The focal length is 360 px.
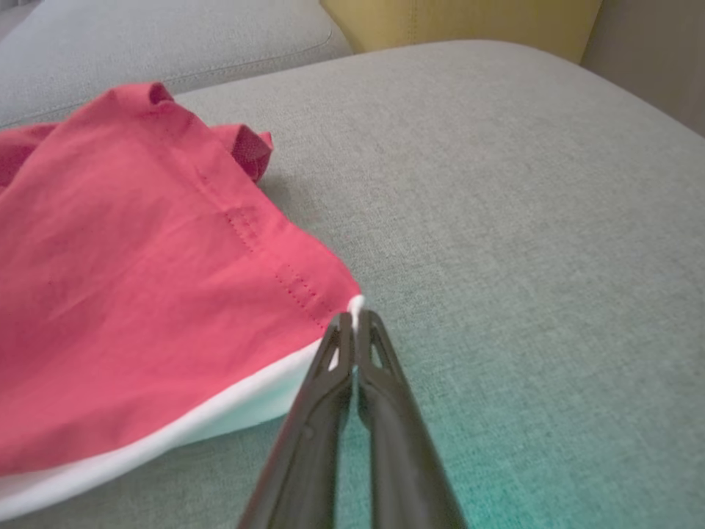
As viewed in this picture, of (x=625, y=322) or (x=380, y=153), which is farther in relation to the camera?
(x=380, y=153)

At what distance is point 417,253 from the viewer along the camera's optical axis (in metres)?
0.161

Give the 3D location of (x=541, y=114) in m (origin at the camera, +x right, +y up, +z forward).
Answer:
(0.122, 0.096, 0.240)

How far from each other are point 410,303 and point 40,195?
14.5 centimetres

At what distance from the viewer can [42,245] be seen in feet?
0.422

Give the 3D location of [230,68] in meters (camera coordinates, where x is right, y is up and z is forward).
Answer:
(-0.145, 0.232, 0.446)

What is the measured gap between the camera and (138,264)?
0.132 meters

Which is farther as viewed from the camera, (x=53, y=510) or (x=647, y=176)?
(x=647, y=176)

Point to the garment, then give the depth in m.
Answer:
[101,294], 0.128 m

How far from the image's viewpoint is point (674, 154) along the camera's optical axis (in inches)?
8.46

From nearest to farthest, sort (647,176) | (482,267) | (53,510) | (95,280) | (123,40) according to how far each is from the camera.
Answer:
1. (53,510)
2. (95,280)
3. (482,267)
4. (647,176)
5. (123,40)

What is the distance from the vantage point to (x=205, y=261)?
0.432 feet

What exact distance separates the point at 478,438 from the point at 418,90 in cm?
23.9

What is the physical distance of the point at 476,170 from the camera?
0.200 meters

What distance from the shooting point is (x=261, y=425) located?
0.376ft

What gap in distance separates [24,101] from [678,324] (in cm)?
61.4

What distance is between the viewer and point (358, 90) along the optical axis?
0.910ft

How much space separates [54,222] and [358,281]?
0.116 m
